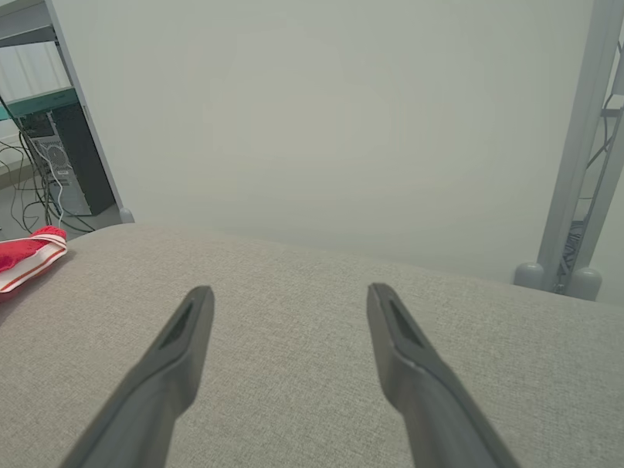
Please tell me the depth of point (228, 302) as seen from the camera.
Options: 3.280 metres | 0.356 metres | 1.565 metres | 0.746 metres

0.356 metres

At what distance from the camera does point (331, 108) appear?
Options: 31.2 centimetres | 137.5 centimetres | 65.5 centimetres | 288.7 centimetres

65.5 centimetres

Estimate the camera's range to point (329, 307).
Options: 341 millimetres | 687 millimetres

341 millimetres

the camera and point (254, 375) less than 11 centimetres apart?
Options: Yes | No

No

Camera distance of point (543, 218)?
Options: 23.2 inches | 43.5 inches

23.2 inches

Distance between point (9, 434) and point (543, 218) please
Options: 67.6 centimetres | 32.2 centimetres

67.6 centimetres

